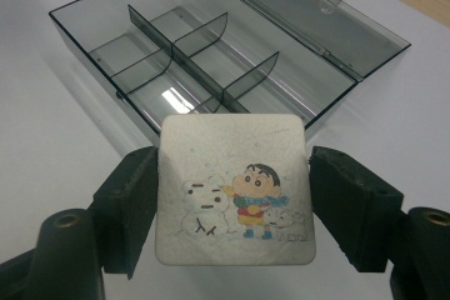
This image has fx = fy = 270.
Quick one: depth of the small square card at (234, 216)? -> Depth: 8.9 centimeters.
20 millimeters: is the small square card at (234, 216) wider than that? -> Yes
